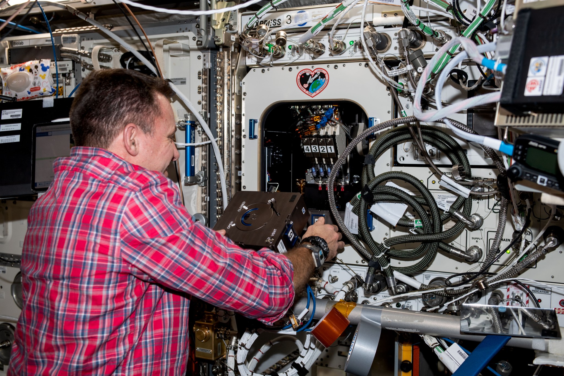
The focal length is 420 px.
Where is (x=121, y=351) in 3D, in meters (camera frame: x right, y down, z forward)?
(-0.58, 0.59, 1.51)

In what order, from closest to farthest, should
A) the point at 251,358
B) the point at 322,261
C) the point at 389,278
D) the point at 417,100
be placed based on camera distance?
the point at 417,100, the point at 322,261, the point at 389,278, the point at 251,358

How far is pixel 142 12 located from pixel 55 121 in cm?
91

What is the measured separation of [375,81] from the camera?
236cm

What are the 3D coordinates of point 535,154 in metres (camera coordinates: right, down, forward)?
(0.68, -0.09, 1.12)

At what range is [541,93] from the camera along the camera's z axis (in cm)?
101

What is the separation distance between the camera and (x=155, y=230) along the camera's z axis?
139 centimetres

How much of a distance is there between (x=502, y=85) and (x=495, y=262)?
142 cm

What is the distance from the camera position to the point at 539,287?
84.5 inches

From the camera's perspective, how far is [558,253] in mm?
2105

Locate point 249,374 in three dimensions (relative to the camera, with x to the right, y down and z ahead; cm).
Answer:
(-18, 105, 236)

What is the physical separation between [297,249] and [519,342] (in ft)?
3.44

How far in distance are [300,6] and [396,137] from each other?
3.66ft

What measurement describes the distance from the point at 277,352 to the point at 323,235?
1356 mm

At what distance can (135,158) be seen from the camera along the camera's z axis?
166 cm

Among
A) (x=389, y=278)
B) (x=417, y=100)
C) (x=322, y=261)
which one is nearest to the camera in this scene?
(x=417, y=100)

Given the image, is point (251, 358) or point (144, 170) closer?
point (144, 170)

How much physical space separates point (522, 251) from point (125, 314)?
1893 millimetres

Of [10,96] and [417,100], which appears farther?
[10,96]

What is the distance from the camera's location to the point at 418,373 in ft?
7.52

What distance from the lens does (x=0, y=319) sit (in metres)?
3.16

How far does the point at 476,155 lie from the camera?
2.20 m

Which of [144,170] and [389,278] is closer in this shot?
[144,170]
